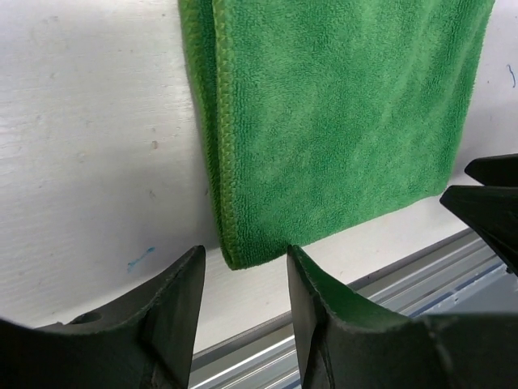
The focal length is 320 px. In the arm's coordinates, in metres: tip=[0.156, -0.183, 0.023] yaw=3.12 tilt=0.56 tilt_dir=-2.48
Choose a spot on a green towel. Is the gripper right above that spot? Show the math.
Green towel: at (333, 101)
Going straight down, the gripper lands at: (246, 248)
Gap right in the picture ≈ 0.047 m
Gap up in the picture ≈ 0.063 m
Picture right, in the arm's axes = (cos(yaw), sin(yaw)) = (cos(3.12), sin(3.12)) = (-1.000, 0.022)
Picture up, in the arm's axes = (-sin(yaw), cos(yaw)) = (-0.022, -1.000)
Move = gap right * picture right + gap up * picture up = 0.047 * (-1.000, 0.022) + 0.063 * (-0.022, -1.000) = (-0.048, -0.062) m
Target = tip + move = (0.156, -0.183) + (-0.048, -0.062) = (0.108, -0.245) m
Length of the move = sqrt((-0.048)^2 + (-0.062)^2) = 0.078 m
Lined up (within 0.02 m)? 0.078 >= 0.02, so no
